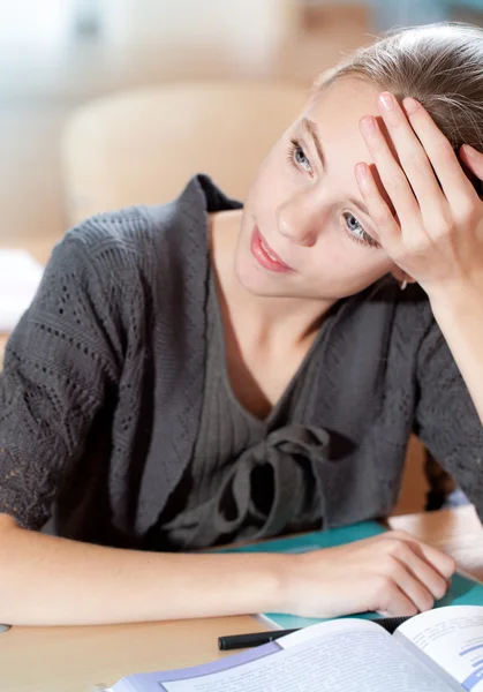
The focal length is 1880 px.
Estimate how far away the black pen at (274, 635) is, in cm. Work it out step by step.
Opposite edges: (217, 642), (400, 624)
Actual size across the view ≈ 12.5 cm
Apparent size = sqrt((400 - 217)^2 + (642 - 624)^2) = 184 px
Depth = focal length * actual size / apparent size = 1880 * 12.5 / 184 = 127.7 cm
